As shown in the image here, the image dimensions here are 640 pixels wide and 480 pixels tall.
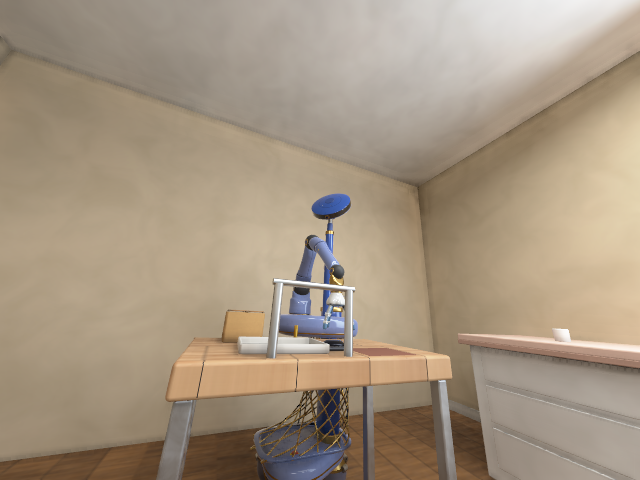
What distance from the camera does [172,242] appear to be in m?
2.013

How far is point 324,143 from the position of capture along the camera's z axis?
2.788 metres

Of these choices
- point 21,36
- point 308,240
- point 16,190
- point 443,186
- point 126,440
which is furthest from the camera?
point 443,186

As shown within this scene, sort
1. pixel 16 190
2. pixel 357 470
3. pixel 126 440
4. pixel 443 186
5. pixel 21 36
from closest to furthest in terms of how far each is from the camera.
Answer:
pixel 357 470, pixel 126 440, pixel 16 190, pixel 21 36, pixel 443 186

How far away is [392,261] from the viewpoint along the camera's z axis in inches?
117.05

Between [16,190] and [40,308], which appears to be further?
[16,190]

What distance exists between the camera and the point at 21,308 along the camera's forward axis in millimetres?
1541

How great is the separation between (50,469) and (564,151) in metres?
4.365

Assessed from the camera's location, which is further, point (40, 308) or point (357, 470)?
point (40, 308)

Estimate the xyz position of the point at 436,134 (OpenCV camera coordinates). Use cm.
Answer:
(133.3, -120.7, 256.5)

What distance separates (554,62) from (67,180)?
4.067m

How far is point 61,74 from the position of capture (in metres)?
2.025

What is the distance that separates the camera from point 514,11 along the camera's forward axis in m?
1.527

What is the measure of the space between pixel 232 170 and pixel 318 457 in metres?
2.440

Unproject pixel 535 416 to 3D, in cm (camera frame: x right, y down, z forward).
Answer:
(123.3, 101.0, 128.3)

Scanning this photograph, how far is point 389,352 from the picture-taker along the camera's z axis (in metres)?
0.878

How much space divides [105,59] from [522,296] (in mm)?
4330

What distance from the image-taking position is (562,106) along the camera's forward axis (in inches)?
81.66

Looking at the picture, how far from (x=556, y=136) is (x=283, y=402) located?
3.493 metres

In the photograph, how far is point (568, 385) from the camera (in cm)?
118.8

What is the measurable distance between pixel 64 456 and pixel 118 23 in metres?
3.029

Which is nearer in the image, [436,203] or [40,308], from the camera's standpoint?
[40,308]

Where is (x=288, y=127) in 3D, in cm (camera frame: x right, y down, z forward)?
(-36.2, -129.3, 257.7)
